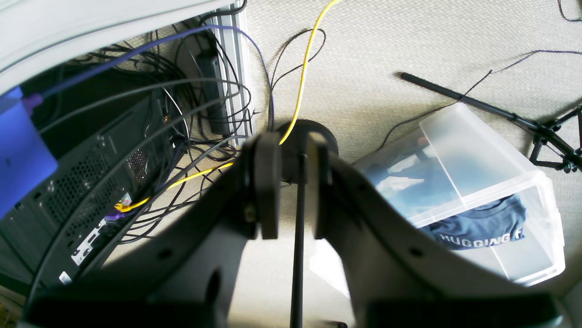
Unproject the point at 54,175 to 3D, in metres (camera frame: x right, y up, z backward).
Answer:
(-0.342, -0.016, -0.355)

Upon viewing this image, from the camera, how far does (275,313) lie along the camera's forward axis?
1.512 m

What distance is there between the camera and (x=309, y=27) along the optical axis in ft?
1.848

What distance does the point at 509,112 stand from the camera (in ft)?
2.123

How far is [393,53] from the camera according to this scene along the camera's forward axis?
586 millimetres

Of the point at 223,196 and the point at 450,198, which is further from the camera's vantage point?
the point at 450,198

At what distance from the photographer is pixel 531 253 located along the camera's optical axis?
61.4 cm

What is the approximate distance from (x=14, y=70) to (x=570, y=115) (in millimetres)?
1013

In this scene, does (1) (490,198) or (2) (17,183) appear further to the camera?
(1) (490,198)

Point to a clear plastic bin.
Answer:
(477, 182)

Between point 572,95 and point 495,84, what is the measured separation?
0.207 meters

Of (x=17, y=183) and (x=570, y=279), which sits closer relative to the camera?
(x=17, y=183)

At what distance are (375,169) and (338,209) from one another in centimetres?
70.7

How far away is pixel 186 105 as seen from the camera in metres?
0.677

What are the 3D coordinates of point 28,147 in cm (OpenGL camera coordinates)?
(-13.3, 0.9, -12.4)

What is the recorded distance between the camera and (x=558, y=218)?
1.535 feet

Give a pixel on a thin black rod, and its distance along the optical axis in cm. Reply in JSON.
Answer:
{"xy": [297, 255], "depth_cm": 48.0}

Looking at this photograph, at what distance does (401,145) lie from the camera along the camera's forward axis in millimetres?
717

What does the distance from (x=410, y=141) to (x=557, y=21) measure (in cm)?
38.5
